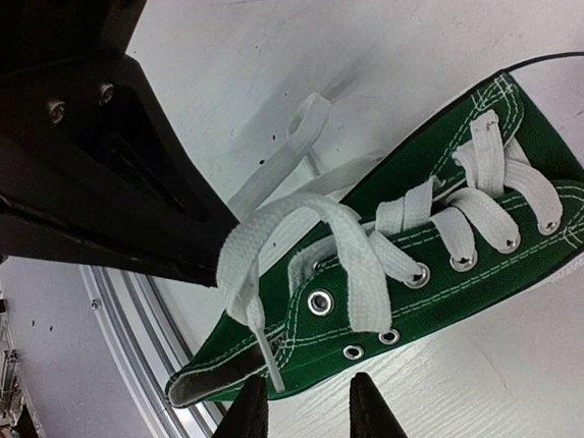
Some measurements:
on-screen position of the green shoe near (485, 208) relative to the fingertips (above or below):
above
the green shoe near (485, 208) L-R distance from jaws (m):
0.054 to the right
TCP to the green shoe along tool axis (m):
0.031
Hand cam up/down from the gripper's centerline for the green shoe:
up
